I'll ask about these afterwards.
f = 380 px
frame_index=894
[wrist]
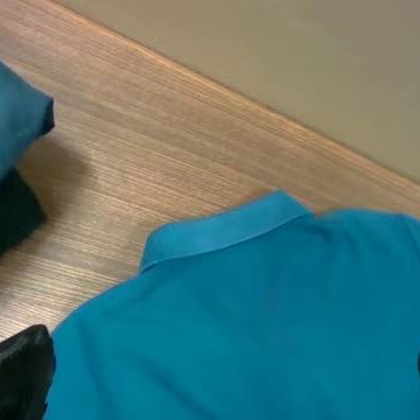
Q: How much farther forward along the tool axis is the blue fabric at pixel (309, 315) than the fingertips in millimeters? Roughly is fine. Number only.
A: 211
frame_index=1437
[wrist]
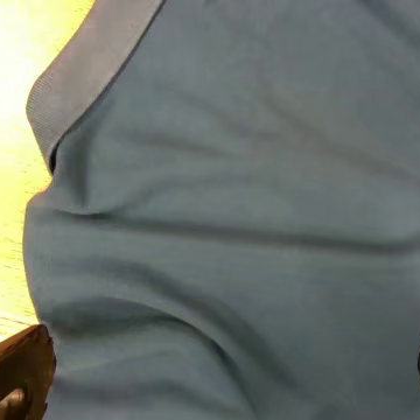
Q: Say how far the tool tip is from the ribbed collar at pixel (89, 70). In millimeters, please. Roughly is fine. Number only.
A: 210
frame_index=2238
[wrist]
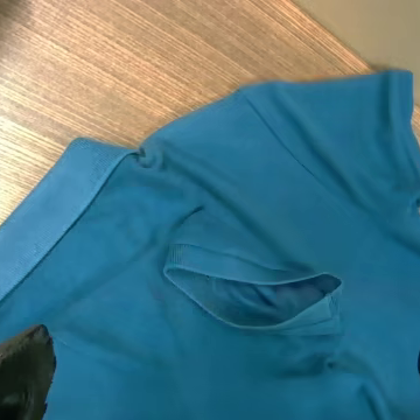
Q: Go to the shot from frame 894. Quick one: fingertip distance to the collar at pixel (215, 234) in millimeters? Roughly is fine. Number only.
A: 267
